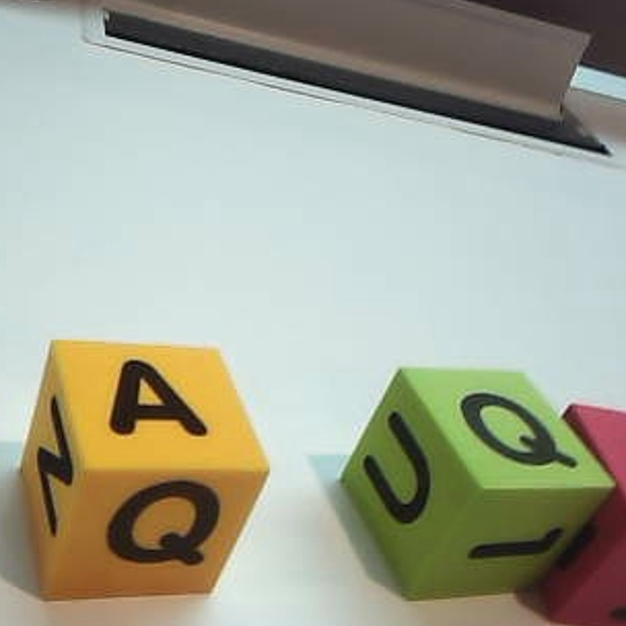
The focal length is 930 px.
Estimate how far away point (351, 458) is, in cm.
31.7
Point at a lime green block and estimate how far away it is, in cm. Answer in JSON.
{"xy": [470, 480], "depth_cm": 26.0}
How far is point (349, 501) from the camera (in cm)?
31.4
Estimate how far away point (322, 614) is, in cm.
27.3
